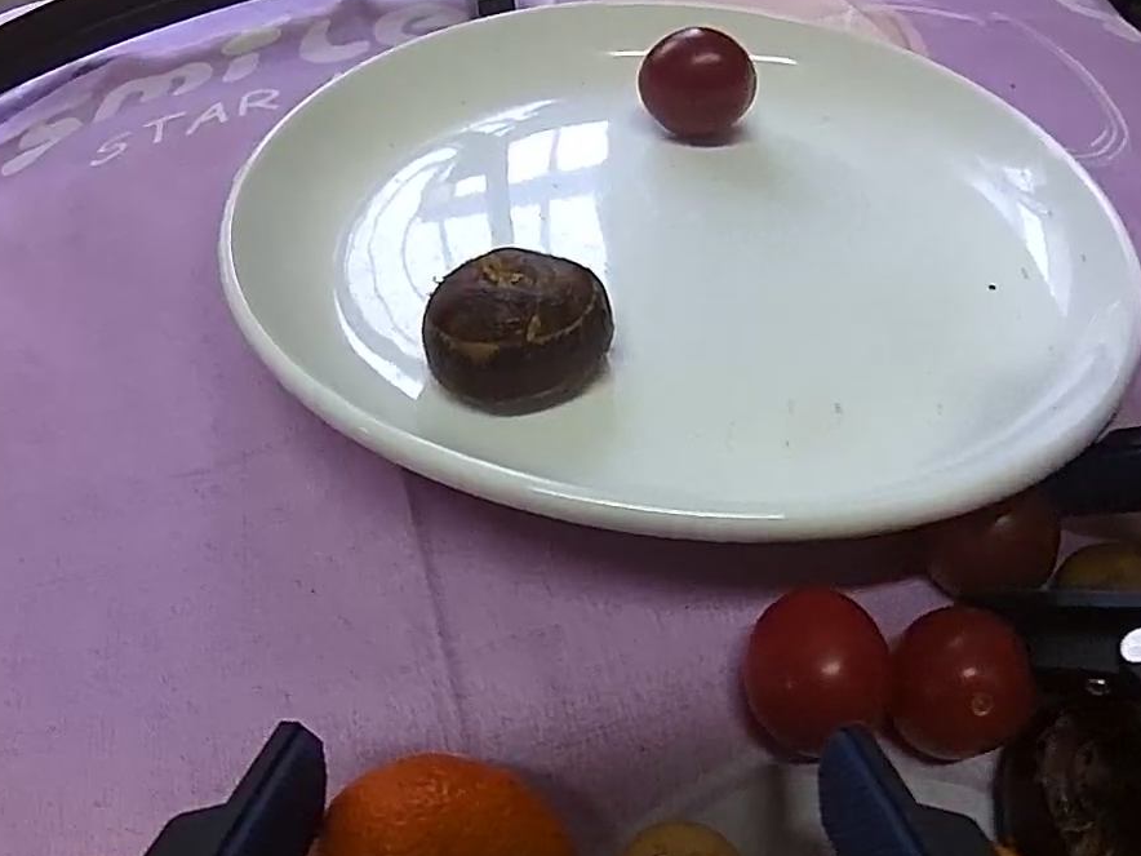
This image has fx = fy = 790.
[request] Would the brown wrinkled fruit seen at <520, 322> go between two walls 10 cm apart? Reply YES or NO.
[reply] YES.
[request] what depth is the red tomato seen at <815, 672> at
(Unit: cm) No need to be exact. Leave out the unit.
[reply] 13
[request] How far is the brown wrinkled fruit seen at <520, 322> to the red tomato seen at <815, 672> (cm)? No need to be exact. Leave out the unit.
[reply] 9
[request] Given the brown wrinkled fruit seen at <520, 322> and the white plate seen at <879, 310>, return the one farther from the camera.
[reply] white plate
